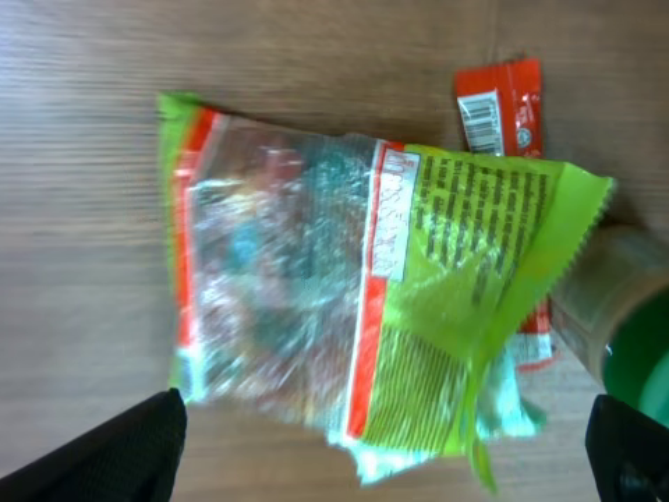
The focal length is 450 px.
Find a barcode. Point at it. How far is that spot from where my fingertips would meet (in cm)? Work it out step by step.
Where the fingertips would meet: at (385, 415), depth ≈ 9.5 cm
Barcode: at (478, 105), depth ≈ 18.9 cm
Ahead = object depth - fingertip depth = 18.9 - 9.5 = 9.4 cm
Right of the fingertips ≈ 3.9 cm
Down from the fingertips ≈ -9.5 cm
Straight-line distance = √(ahead² + right² + down²) = √(9.4² + 3.9² + (-9.5)²) = 13.9 cm
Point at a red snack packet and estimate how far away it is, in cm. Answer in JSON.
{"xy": [499, 88], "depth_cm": 18.7}
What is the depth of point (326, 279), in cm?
16.7
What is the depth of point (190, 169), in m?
0.166
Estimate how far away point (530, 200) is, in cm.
14.9
